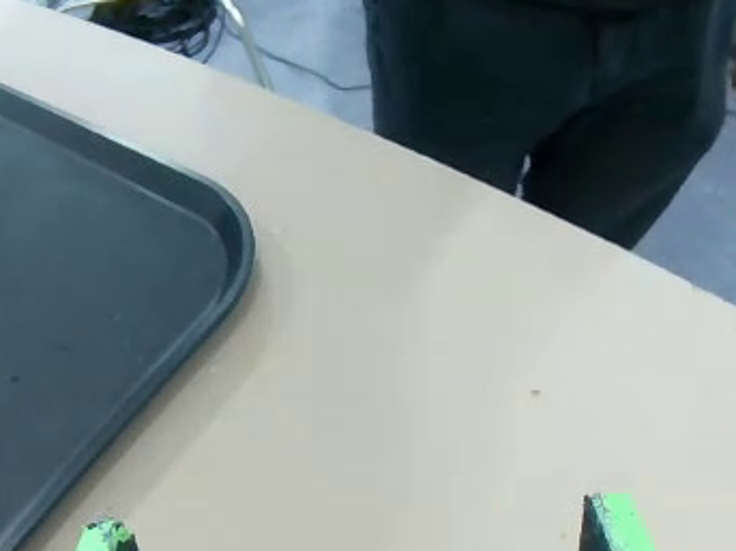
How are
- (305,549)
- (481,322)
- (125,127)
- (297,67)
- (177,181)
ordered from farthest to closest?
1. (297,67)
2. (125,127)
3. (177,181)
4. (481,322)
5. (305,549)

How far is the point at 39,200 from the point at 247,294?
135mm

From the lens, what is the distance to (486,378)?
1.031 feet

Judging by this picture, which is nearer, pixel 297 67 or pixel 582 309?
pixel 582 309

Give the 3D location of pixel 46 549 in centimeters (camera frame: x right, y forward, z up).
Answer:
(-12.3, 26.4, -10.1)

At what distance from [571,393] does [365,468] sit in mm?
91

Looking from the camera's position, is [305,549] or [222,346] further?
[222,346]

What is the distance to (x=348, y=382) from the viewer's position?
314 mm

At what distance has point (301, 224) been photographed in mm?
378

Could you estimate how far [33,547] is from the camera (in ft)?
0.866

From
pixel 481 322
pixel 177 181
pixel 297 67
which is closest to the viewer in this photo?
pixel 481 322

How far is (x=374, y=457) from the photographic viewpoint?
29.0cm

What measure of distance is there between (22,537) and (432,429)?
16.3 centimetres

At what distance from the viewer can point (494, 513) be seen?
0.895 feet

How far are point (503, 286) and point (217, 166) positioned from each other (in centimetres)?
16.8

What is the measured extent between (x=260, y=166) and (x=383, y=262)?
9.8 centimetres

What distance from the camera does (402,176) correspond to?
0.401m

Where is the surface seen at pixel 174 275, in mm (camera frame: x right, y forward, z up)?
(-88, 347, 1)

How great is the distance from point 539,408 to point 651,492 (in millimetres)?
56

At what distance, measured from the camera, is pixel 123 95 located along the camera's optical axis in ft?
1.534

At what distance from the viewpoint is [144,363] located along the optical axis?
31.5 cm

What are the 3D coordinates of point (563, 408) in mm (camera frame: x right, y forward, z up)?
(79, 304, -53)

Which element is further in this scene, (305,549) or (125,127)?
(125,127)
